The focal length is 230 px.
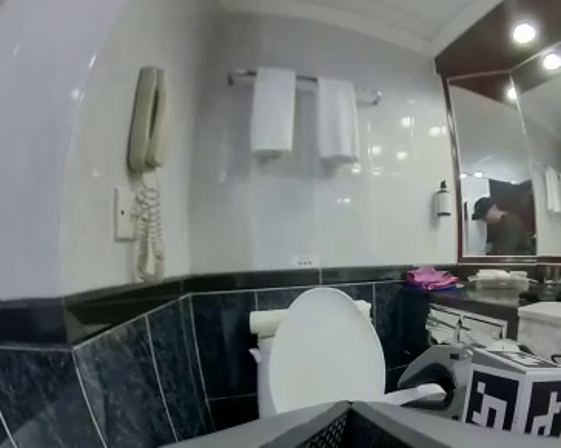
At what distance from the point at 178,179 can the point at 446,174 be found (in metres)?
1.12

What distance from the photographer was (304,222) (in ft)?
2.84

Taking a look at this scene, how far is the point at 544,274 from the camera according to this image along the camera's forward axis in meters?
0.57

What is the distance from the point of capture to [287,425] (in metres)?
0.07

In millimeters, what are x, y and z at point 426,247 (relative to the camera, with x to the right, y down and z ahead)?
(635, 78, 899)

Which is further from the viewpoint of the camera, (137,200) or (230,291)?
(230,291)

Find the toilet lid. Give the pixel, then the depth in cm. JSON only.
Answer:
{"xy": [325, 351], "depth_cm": 58.9}

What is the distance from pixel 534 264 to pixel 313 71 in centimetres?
130.5

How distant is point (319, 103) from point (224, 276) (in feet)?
2.34

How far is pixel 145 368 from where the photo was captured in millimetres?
400

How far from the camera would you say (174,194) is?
720 mm

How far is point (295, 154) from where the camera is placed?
90.6cm

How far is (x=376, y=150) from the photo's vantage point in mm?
945

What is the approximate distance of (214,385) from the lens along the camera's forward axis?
0.75 meters

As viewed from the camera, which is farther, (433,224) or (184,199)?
(433,224)

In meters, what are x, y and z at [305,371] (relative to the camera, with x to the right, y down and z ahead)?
(0.053, 0.405, 0.561)

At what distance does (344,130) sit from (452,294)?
2.274 feet
